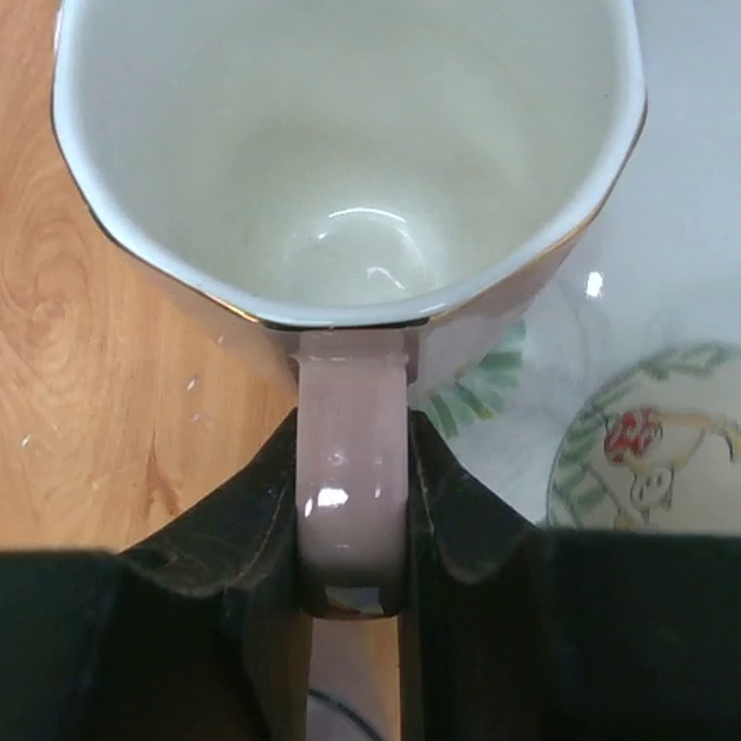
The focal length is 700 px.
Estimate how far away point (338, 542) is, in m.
0.095
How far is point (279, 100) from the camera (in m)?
0.137
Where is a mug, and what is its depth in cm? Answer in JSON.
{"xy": [350, 121], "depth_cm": 15.1}
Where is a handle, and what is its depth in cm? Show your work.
Position in the image: (350, 438)
Opposite edges: (296, 474), (407, 474)
Apparent size = 407 - 296 = 111 px
Actual size ~ 1.6 cm
Depth = focal length * actual size / apparent size = 700 * 1.6 / 111 = 10.1 cm
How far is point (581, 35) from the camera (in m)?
0.103
